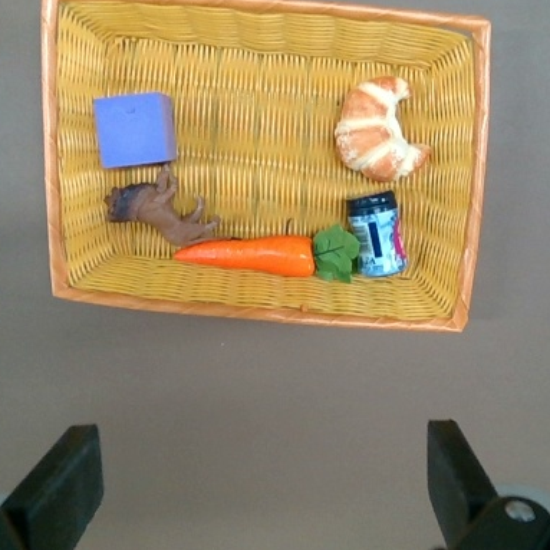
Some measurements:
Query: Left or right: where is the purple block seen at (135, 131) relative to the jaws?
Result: My answer: left.
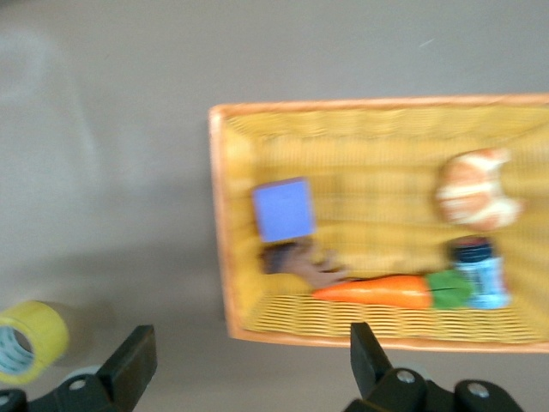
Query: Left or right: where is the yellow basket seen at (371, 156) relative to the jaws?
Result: My answer: right.
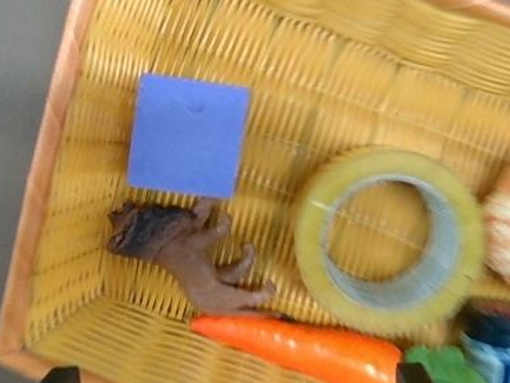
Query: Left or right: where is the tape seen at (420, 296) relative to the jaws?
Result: My answer: right.
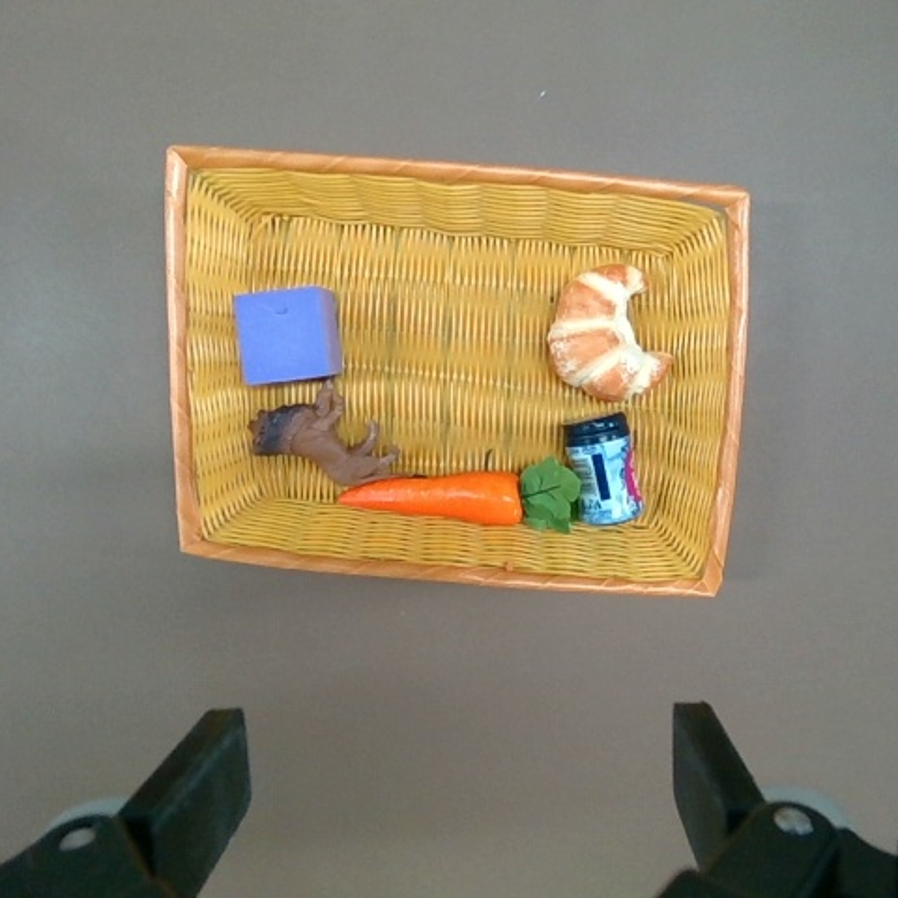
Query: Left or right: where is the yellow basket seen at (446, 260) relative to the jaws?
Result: My answer: left.
